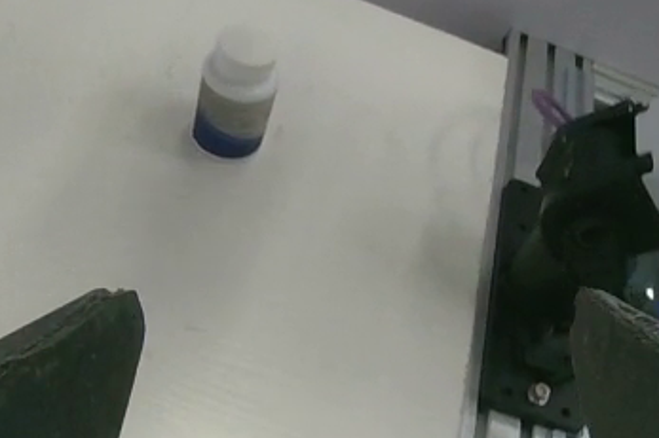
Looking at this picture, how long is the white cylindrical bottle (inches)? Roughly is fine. 3 inches
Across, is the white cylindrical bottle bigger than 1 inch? yes
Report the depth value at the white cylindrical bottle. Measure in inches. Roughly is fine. 18 inches
